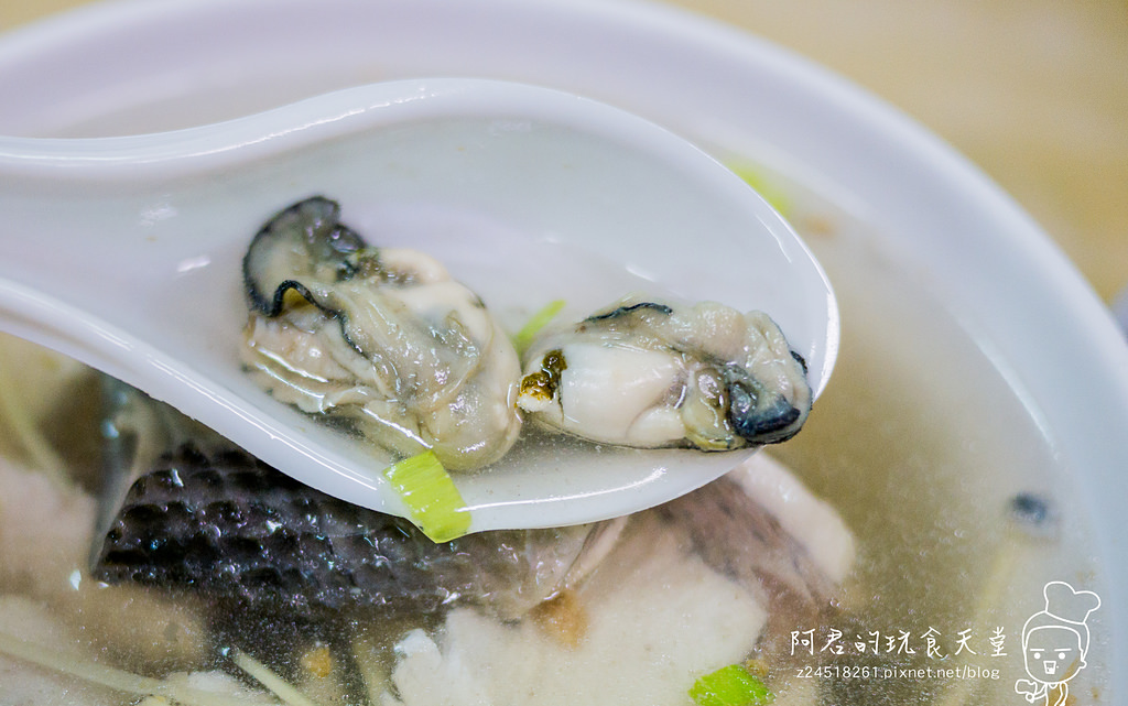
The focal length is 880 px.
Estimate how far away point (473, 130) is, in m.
0.103
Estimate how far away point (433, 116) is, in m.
0.100
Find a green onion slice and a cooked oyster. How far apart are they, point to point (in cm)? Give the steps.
Green onion slice: pixel (430, 497), depth ≈ 9.0 cm
Cooked oyster: pixel (666, 377), depth ≈ 9.3 cm
Difference in the image plane ≈ 2.7 cm
Depth difference = 9.3 - 9.0 = 0.3 cm
Distance = sqrt(difference in the image plane^2 + depth difference^2) = sqrt(2.7^2 + 0.3^2) = 2.7 cm
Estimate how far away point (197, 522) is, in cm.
9.4
